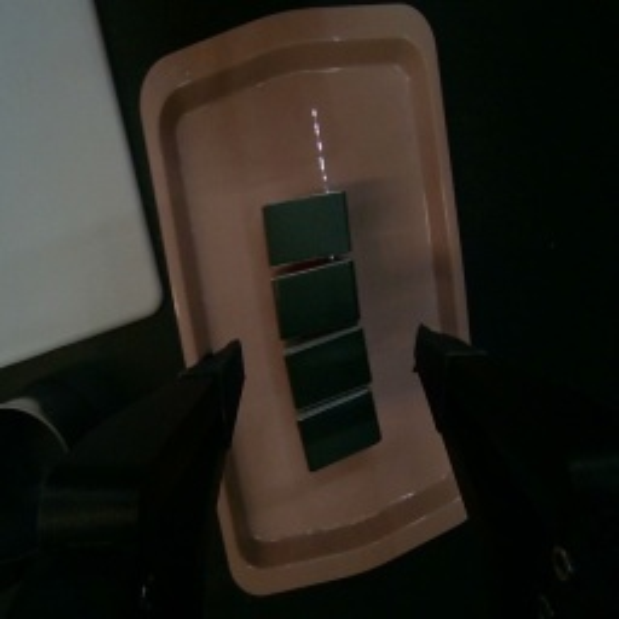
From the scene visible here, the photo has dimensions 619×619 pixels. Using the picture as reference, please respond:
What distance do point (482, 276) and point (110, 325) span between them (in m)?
0.210

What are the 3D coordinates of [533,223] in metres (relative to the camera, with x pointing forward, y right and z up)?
(0.227, 0.134, 0.039)

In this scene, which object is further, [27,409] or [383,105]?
[383,105]

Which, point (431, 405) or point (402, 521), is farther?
point (402, 521)

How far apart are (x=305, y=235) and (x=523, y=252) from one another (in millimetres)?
142

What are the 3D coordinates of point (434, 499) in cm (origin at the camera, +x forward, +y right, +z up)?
(22.4, 7.3, -8.4)

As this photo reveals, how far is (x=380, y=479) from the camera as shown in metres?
0.226

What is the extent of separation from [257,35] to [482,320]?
0.174 meters

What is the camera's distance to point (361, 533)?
0.221 m

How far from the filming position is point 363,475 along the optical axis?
0.224 metres

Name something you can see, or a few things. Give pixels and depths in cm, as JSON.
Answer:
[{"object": "pink tray", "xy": [291, 124], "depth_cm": 20.2}, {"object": "sushi roll", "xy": [320, 327], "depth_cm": 17.6}]

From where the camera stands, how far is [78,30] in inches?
7.22

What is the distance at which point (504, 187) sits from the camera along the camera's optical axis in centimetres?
22.3

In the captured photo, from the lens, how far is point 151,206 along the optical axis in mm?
196

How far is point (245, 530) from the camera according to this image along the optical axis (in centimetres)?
21.6

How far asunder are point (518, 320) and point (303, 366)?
14.3 centimetres

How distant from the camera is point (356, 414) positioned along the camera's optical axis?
18.0cm

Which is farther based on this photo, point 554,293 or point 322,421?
point 554,293
